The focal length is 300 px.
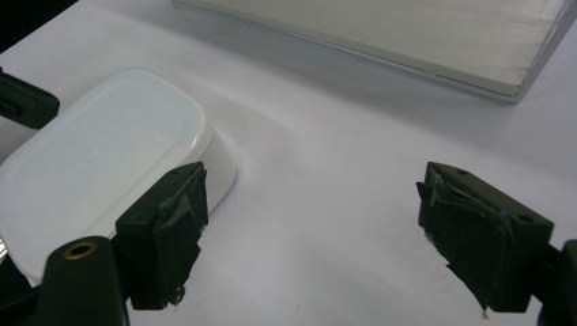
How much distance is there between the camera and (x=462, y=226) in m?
0.08

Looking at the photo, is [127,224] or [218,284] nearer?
[127,224]

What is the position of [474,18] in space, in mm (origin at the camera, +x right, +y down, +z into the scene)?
(146, -113, 229)

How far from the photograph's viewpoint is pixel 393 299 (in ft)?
0.52

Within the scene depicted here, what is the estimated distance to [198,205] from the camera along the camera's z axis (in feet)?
0.29

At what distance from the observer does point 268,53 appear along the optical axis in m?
0.28

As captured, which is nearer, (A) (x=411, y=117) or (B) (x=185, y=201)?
(B) (x=185, y=201)

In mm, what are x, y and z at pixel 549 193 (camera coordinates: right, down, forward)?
(150, 18, 168)

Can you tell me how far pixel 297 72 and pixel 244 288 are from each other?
0.18 m

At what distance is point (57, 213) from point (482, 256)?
0.20m

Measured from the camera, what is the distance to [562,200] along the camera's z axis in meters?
0.17

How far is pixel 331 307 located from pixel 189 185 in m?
0.12

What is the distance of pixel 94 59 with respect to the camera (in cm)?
35.0

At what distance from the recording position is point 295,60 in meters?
0.27

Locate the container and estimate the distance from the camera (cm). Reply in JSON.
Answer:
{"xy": [102, 163], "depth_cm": 17.1}

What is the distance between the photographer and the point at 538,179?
17.4 centimetres

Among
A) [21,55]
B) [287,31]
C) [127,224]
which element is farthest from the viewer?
[21,55]

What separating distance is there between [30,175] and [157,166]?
8.9 cm
